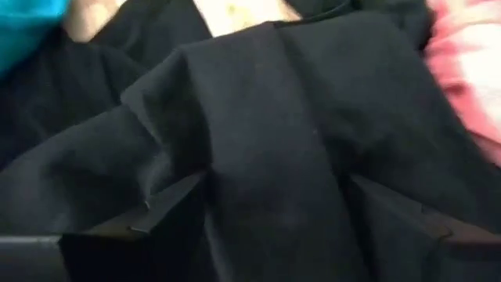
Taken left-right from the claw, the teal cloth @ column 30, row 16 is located 13.8 centimeters left.
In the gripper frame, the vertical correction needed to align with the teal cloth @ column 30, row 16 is 7.4 centimeters up.
